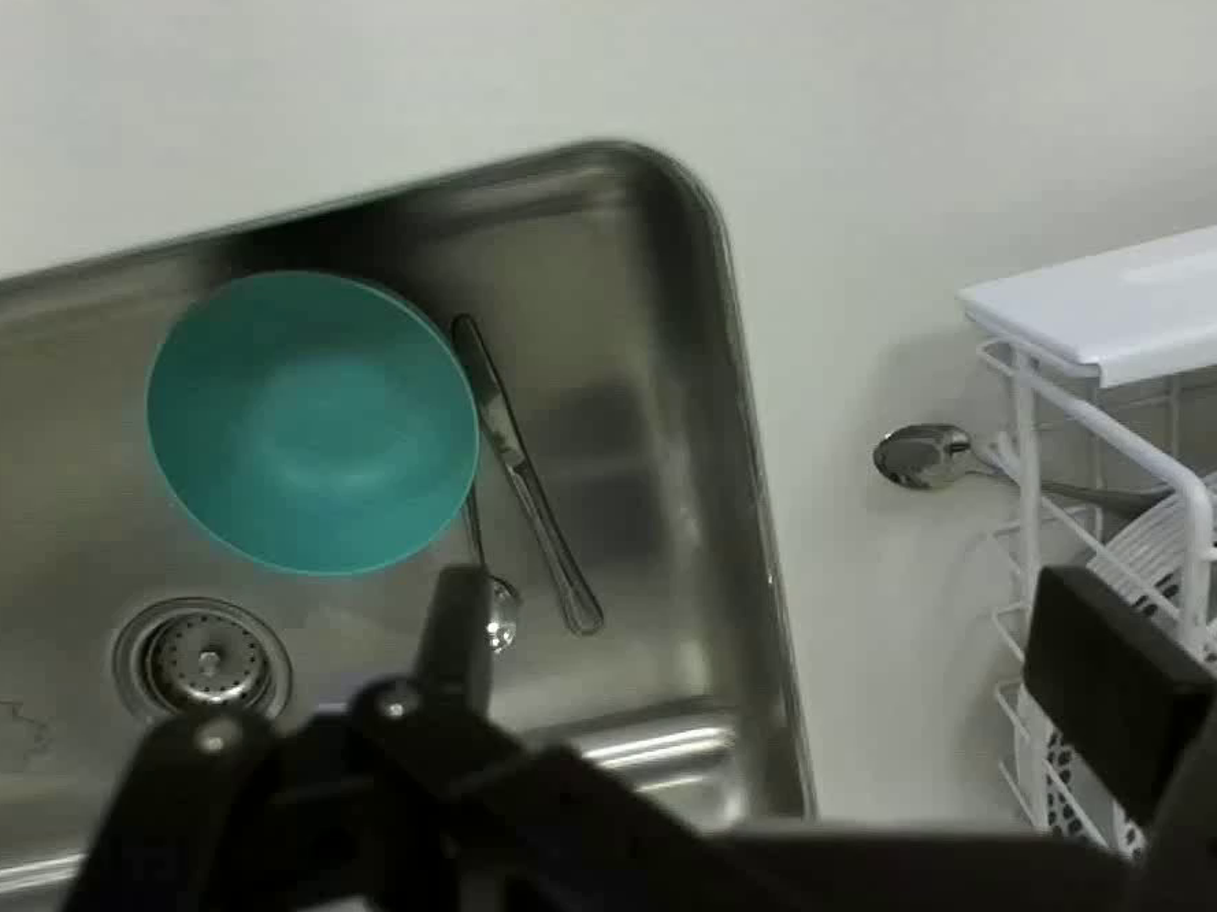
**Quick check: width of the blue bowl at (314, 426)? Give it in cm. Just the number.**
17.7

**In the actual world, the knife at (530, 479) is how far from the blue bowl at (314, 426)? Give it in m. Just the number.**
0.132

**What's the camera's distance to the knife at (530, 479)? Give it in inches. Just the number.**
24.0

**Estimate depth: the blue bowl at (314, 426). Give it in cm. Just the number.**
59.2

